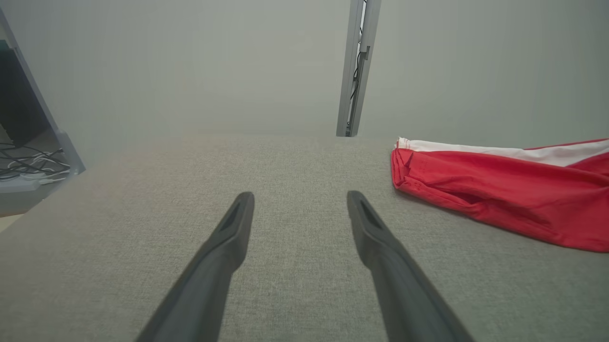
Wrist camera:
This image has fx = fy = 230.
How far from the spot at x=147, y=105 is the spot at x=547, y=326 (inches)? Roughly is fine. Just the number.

36

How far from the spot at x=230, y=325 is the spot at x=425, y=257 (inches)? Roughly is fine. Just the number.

6

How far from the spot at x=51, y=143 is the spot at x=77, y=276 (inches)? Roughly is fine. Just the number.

63

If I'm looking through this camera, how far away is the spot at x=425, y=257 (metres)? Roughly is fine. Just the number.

0.20

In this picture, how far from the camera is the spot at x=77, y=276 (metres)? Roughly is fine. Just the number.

0.19

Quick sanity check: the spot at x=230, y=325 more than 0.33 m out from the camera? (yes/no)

no

